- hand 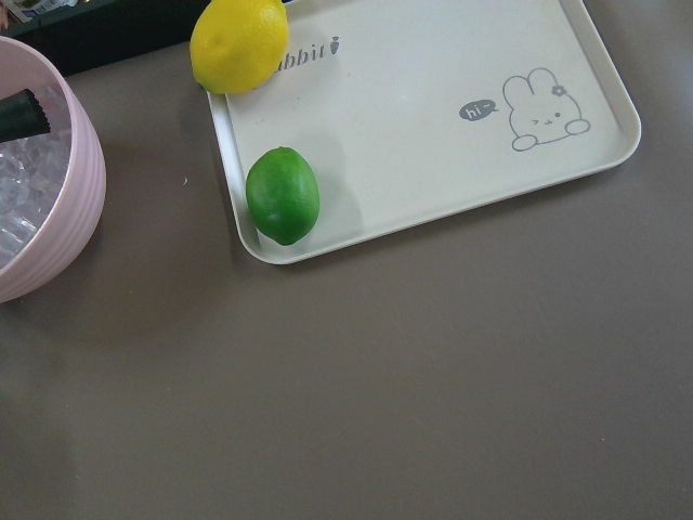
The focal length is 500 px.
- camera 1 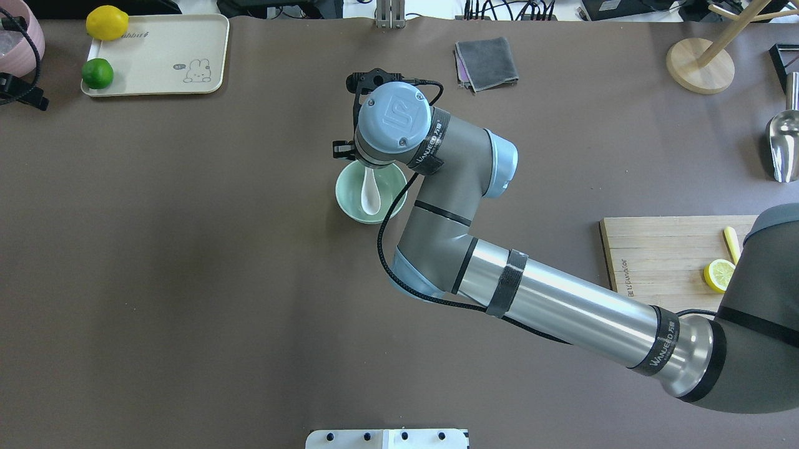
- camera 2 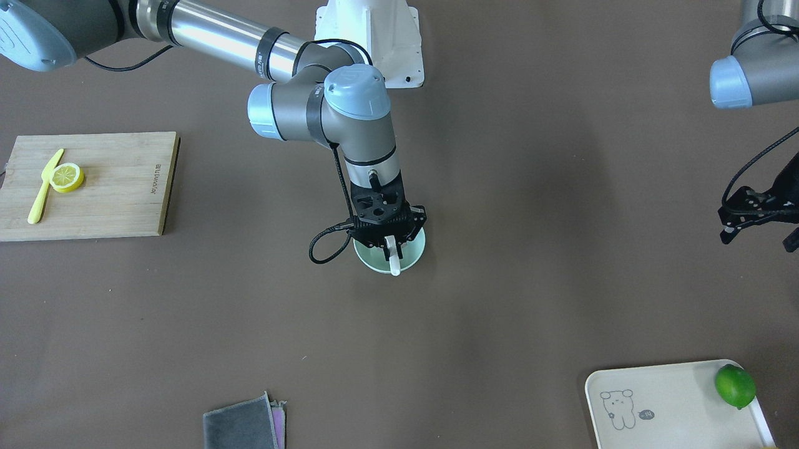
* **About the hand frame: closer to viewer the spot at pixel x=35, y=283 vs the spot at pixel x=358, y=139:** The spot at pixel x=35, y=283
